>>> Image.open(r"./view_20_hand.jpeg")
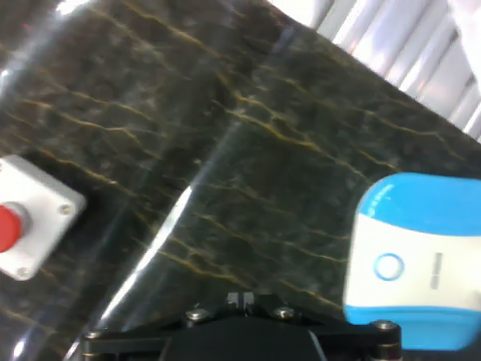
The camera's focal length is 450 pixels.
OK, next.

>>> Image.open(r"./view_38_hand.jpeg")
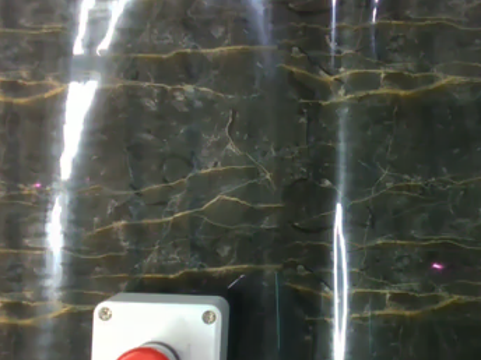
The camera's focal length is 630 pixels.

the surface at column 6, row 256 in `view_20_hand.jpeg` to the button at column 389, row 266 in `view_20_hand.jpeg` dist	13 inches
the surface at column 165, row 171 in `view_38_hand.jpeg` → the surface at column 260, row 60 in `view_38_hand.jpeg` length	4 inches
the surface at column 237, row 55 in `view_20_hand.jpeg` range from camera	16 inches
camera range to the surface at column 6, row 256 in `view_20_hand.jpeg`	14 inches
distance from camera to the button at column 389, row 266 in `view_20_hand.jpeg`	17 inches
